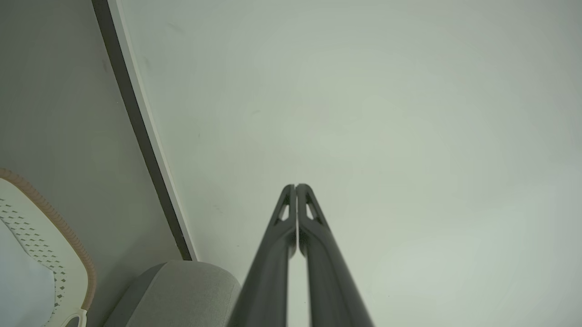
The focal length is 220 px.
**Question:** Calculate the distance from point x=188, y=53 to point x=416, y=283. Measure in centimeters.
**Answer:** 122.1

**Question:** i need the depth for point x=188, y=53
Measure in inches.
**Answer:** 21.4

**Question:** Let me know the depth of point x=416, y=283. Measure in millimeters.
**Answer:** 973

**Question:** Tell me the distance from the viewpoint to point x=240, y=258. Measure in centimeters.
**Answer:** 92.9

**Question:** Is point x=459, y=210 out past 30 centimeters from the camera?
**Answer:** yes

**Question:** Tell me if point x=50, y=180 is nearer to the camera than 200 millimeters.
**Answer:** no

